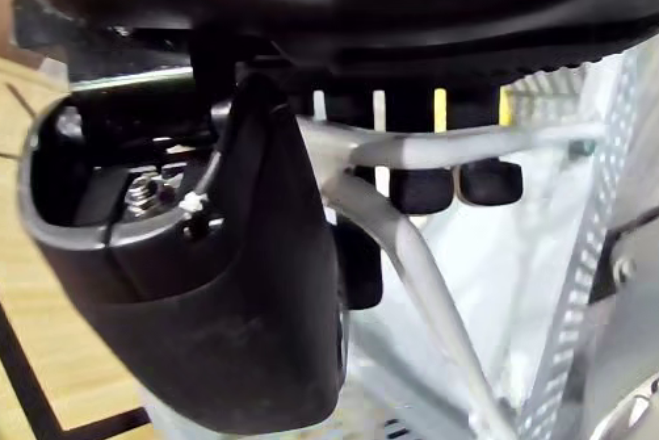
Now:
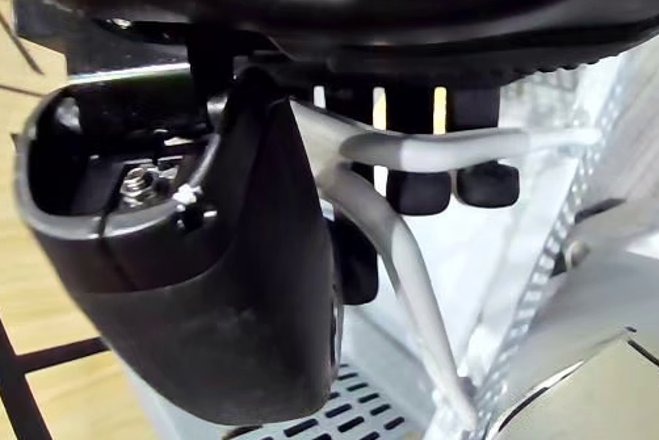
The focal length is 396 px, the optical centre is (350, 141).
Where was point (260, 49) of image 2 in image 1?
on the gripper
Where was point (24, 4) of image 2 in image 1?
on the gripper
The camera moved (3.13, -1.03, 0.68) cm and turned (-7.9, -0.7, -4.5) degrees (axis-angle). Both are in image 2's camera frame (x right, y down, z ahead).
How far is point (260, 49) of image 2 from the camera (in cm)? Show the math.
Same point in image 1: it moves with the camera, so can't triangulate
Estimated depth ≈ 6.8 cm
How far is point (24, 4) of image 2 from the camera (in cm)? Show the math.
Same point in image 1: it moves with the camera, so can't triangulate
Estimated depth ≈ 6.1 cm
